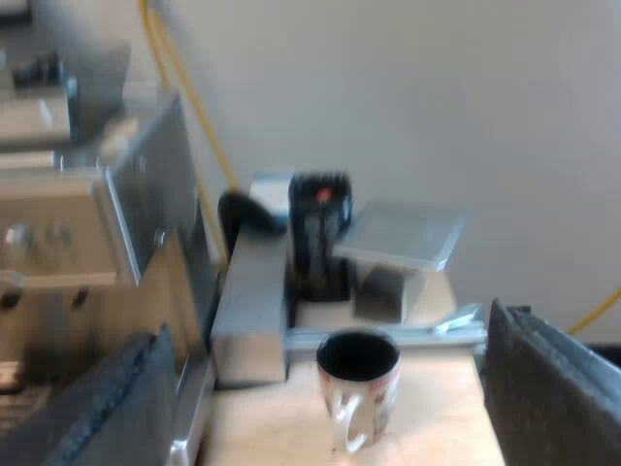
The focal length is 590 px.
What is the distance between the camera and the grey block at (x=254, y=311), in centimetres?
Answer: 68.3 centimetres
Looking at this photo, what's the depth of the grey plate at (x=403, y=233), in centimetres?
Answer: 74.9 centimetres
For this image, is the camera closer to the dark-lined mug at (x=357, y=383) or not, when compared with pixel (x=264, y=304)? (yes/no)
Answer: yes
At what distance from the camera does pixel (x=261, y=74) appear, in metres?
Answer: 1.057 metres
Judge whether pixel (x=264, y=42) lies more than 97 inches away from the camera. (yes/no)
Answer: no
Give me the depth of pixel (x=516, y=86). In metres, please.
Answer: 1.071 metres
